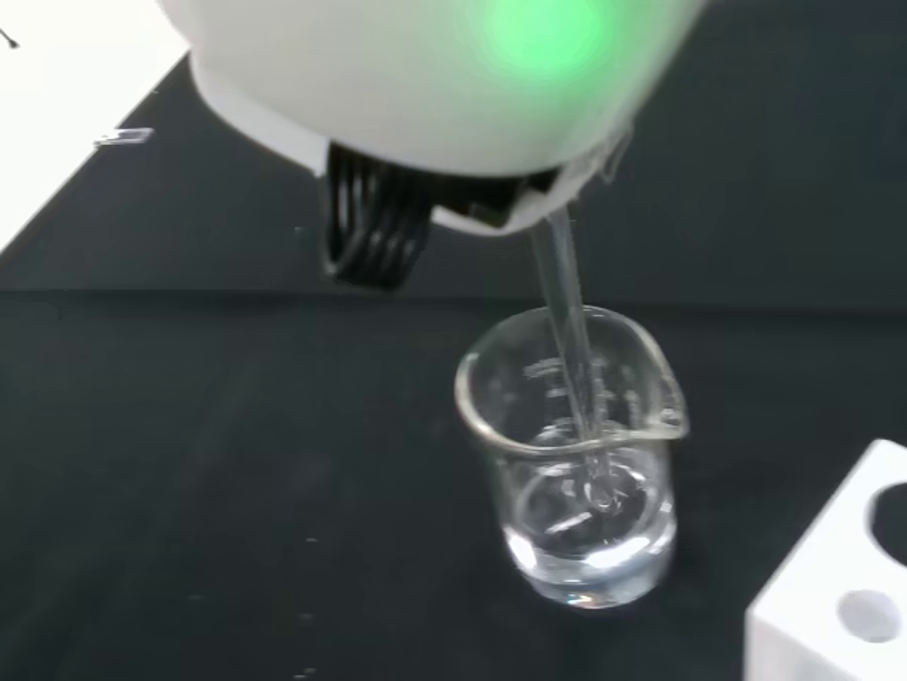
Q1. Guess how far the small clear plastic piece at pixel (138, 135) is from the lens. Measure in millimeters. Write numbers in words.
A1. Six hundred eighty-seven millimetres

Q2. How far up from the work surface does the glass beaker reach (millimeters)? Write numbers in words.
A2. Ninety-eight millimetres

